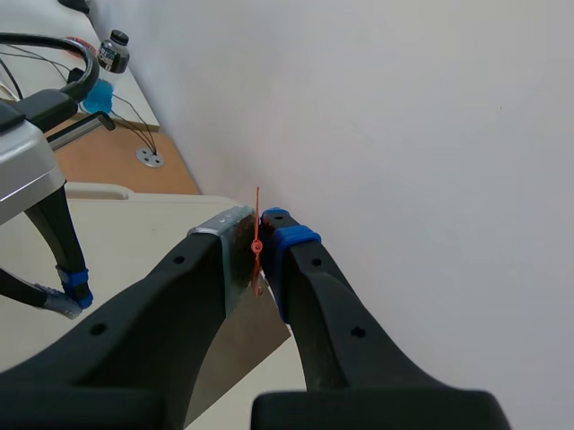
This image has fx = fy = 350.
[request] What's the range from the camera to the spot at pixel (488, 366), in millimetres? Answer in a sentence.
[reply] Looking through the camera, the spot at pixel (488, 366) is about 516 mm away.
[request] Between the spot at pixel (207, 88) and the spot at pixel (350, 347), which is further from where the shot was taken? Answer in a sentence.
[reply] Of the spot at pixel (350, 347) and the spot at pixel (207, 88), the more remote from the camera is the spot at pixel (207, 88).
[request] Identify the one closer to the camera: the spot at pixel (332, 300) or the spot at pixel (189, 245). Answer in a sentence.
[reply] Measured from the camera, the closer of the spot at pixel (332, 300) and the spot at pixel (189, 245) is the spot at pixel (332, 300).
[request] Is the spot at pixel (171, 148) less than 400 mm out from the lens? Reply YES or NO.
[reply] NO
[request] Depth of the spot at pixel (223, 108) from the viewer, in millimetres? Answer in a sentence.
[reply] The spot at pixel (223, 108) has a depth from the camera of 880 mm.
